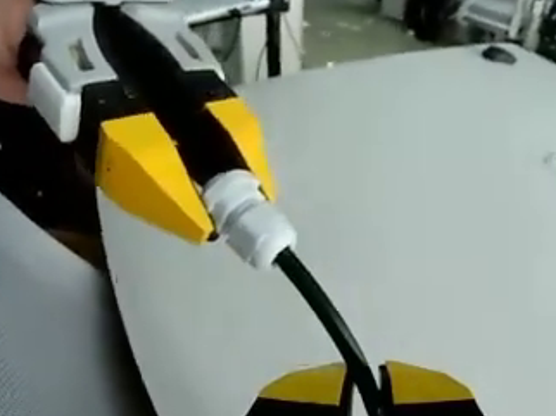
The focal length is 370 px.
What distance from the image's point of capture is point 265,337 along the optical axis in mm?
287

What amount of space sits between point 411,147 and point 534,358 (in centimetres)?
32.7

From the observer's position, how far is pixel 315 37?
124.44 inches

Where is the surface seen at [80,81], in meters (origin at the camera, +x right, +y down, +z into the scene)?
(-0.074, -0.043, 0.114)

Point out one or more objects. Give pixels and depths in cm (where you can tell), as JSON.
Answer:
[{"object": "gland", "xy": [246, 214], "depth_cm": 10.8}, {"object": "white mesh chair", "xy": [11, 397]}]

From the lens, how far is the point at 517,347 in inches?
9.72

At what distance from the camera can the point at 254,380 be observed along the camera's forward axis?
0.260 m

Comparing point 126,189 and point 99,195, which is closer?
point 126,189

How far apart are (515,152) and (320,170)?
304 millimetres

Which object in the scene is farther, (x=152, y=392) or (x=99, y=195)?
(x=99, y=195)

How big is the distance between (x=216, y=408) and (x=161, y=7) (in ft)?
0.867

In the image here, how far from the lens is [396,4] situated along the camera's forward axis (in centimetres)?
348.5

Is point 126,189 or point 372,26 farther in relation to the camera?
point 372,26

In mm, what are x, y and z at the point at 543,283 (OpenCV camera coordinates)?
(259, 82, 289)

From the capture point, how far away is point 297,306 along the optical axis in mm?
308

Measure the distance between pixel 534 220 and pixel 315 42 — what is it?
3098 millimetres

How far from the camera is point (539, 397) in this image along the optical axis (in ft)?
0.683

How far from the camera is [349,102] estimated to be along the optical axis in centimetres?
58.0
